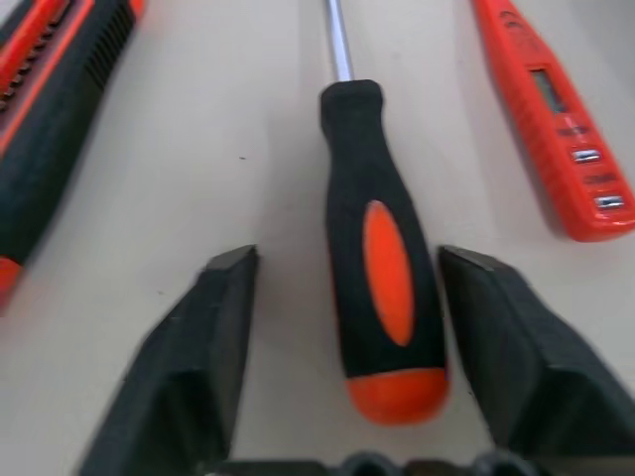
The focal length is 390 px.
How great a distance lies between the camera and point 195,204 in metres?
0.110

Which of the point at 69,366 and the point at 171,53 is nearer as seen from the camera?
the point at 69,366

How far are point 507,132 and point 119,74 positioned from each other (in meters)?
0.125

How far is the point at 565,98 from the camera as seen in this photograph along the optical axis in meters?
0.110

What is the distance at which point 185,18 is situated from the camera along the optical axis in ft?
0.448

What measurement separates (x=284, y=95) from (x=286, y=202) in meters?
0.038

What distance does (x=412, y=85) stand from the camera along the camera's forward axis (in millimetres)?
125

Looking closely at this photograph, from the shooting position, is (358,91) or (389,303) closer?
(389,303)

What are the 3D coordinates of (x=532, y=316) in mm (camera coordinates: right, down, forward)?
(37, 13, 68)

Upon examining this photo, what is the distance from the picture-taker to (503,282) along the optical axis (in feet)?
0.259

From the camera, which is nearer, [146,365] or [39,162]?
[146,365]

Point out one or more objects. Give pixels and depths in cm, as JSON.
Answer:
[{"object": "utility knife", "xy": [56, 119], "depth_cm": 10.4}, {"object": "tester screwdriver", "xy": [556, 129], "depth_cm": 10.7}]

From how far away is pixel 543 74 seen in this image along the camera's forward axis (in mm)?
115

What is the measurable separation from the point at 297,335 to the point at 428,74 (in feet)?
0.305

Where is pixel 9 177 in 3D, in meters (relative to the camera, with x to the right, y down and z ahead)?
(-0.076, -0.016, 0.095)

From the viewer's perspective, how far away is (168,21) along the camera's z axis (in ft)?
0.447

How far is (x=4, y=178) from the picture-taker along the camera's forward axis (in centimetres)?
9.4
